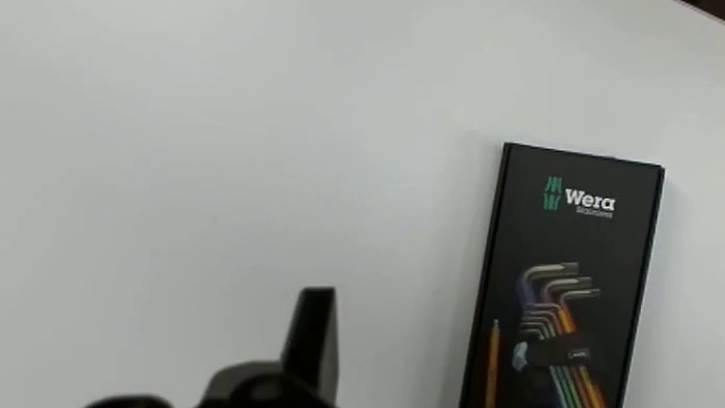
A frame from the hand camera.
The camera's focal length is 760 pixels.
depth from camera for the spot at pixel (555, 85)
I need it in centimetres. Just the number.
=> 48.4
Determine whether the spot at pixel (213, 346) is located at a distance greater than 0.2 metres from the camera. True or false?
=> True
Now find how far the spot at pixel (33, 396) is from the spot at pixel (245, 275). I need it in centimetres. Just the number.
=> 17.6
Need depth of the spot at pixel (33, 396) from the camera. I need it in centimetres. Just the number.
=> 54.3
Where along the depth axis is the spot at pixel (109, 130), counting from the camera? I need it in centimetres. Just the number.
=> 53.0
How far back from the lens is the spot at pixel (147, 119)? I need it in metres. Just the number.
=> 0.525
